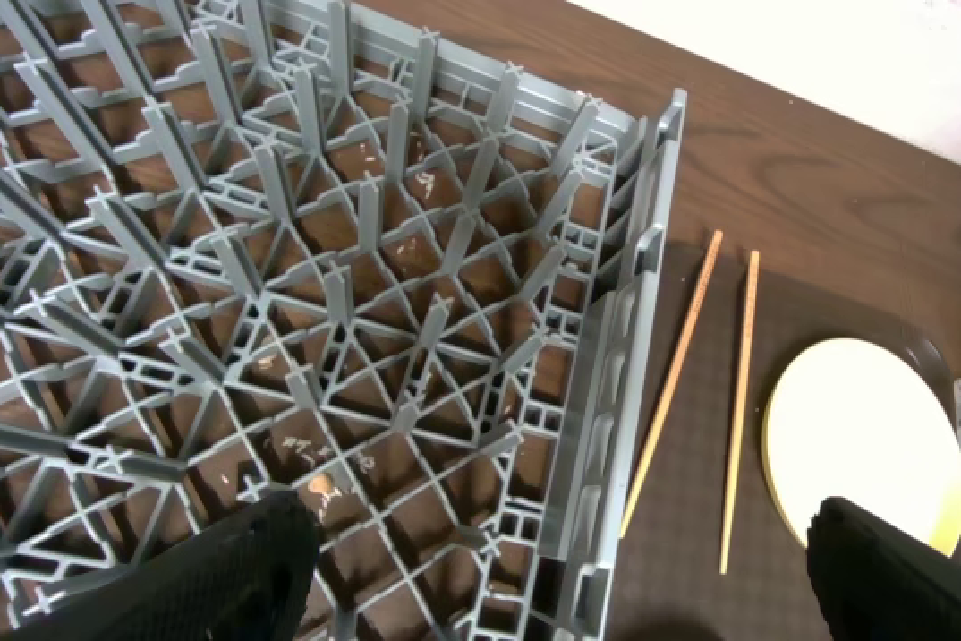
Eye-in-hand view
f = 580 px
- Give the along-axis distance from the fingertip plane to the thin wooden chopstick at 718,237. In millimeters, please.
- 384mm
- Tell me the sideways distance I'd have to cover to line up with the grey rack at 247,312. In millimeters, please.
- left by 181mm
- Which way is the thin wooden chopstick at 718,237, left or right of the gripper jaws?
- right
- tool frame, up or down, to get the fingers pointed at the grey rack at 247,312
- down
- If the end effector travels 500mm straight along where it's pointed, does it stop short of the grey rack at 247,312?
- nope
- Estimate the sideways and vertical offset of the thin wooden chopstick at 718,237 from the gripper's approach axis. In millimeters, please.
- right by 128mm, then down by 76mm
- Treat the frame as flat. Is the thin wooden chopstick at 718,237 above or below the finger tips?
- above
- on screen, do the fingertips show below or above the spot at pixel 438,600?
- above
